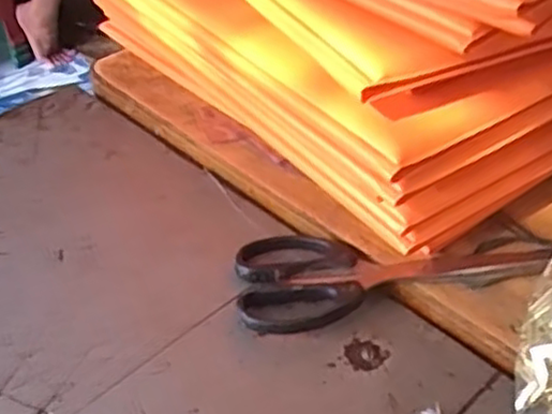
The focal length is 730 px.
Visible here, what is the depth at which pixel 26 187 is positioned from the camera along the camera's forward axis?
0.492m

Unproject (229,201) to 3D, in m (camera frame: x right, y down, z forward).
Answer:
(-0.031, -0.004, 0.492)

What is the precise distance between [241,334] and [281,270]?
0.044 meters

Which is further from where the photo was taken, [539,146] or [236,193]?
[236,193]

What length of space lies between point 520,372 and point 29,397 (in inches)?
9.90

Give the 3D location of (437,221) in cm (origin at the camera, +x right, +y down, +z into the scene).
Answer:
(8.6, 0.8, 39.4)

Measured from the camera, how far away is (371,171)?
344 mm

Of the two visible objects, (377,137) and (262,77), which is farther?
(262,77)

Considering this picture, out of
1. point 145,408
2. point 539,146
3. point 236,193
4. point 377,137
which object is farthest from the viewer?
point 236,193

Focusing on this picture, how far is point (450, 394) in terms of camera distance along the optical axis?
386mm

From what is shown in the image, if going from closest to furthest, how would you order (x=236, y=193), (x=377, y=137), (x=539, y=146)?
(x=377, y=137) → (x=539, y=146) → (x=236, y=193)

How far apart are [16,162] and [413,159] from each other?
30.8 cm

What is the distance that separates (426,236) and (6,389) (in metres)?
0.233

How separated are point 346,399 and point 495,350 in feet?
0.289

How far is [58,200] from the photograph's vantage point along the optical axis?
48.1cm

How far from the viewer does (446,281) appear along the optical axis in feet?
1.388

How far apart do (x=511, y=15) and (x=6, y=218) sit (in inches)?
13.14

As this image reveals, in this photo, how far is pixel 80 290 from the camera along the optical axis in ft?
1.401

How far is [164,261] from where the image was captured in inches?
17.48

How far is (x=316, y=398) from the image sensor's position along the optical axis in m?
0.381

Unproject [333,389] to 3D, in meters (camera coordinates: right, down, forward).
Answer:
(0.030, 0.096, 0.385)

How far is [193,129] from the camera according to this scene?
53.5 centimetres

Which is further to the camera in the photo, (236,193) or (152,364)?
(236,193)
